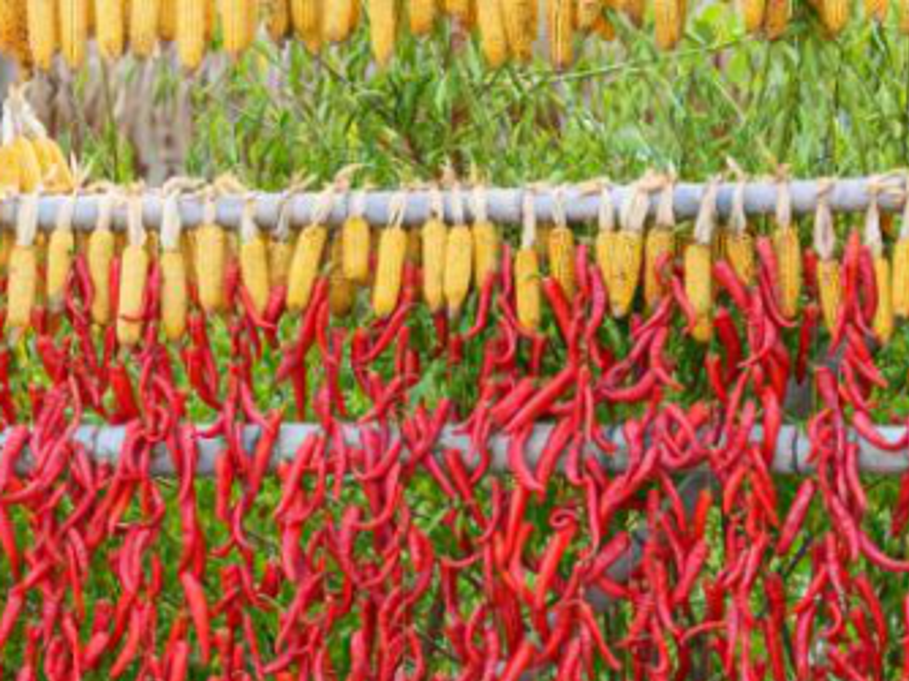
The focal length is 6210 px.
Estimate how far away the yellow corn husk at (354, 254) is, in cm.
1039.8
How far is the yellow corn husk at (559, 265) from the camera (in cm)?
1031.2
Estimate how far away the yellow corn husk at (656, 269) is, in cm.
1025.8
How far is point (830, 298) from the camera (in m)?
10.15
